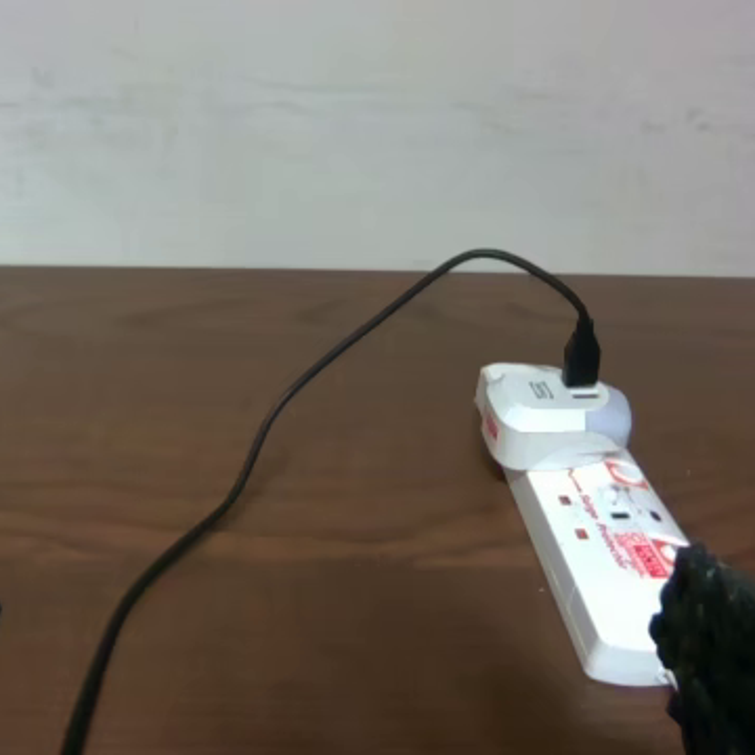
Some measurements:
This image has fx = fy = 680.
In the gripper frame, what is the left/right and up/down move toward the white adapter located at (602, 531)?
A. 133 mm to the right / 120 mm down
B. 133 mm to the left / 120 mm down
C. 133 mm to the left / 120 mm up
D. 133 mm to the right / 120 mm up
A. 133 mm to the right / 120 mm down
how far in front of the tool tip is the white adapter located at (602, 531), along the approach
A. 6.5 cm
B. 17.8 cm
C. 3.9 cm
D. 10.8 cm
B. 17.8 cm
